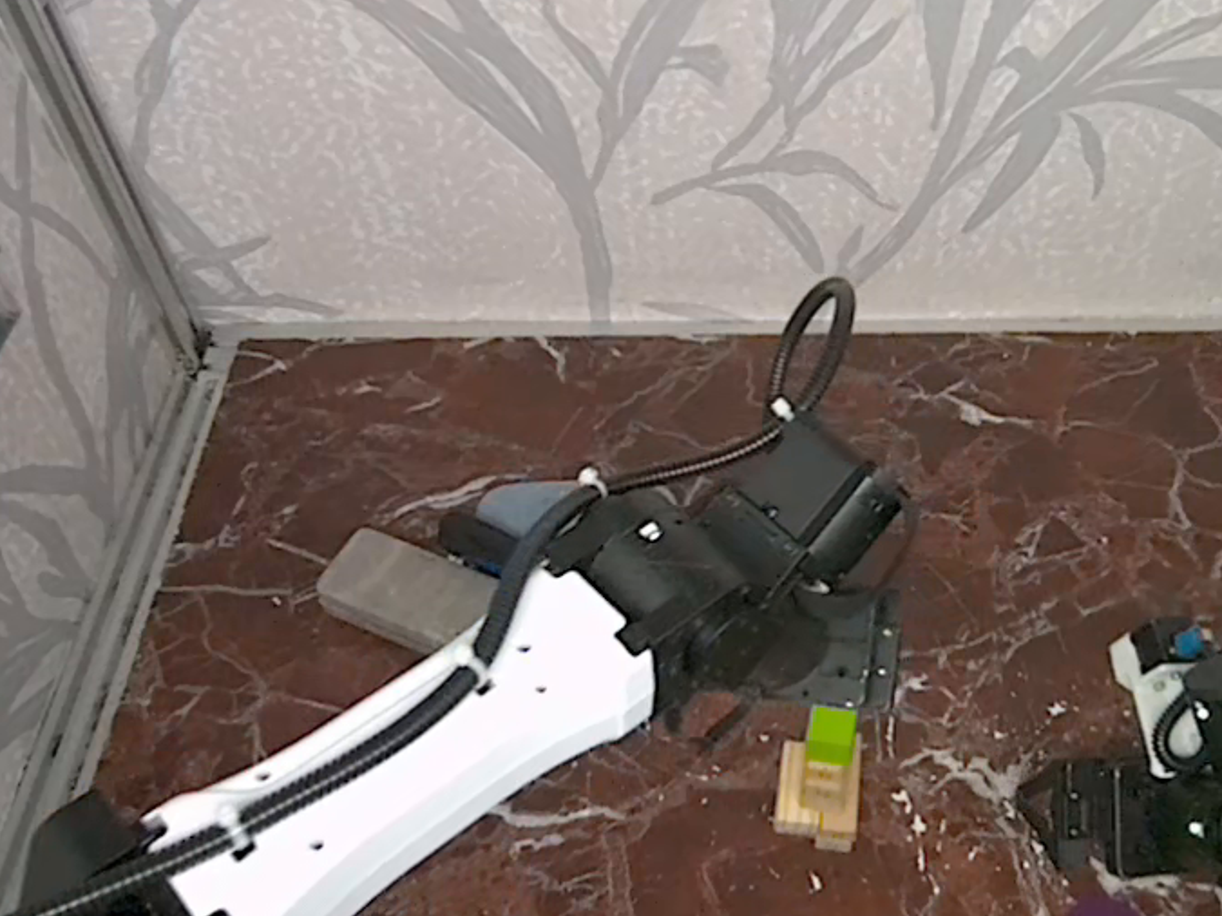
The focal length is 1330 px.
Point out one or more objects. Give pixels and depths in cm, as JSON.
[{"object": "blue stapler", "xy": [478, 542], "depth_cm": 104.6}, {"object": "grey rectangular sponge block", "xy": [404, 591], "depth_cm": 102.3}, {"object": "blue grey oval case", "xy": [516, 507], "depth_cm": 107.5}]
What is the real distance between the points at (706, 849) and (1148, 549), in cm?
43.8
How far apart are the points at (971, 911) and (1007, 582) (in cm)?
27.3
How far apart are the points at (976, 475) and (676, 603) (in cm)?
65.5
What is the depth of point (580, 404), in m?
1.192
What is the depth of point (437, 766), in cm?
47.2
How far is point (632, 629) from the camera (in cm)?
51.3
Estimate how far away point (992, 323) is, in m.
1.279
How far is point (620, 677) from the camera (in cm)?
50.7
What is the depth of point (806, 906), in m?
0.901
